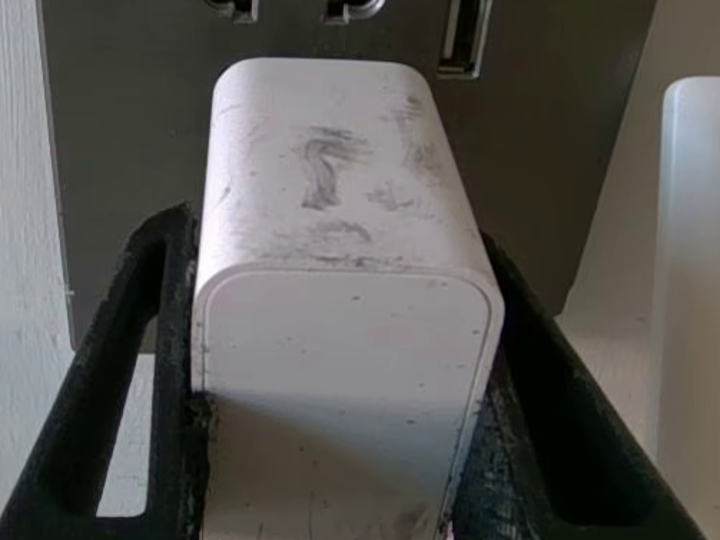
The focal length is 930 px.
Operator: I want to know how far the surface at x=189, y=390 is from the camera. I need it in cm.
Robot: Maybe 9.7 cm.
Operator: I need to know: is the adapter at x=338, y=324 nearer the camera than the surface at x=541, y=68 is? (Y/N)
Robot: Y
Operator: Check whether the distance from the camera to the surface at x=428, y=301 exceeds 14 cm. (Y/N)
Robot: N
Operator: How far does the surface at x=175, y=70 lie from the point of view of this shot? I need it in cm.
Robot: Depth: 13.8 cm.
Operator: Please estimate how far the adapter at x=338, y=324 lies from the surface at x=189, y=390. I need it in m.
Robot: About 0.018 m, straight-line.
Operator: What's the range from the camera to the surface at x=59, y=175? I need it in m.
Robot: Around 0.146 m.
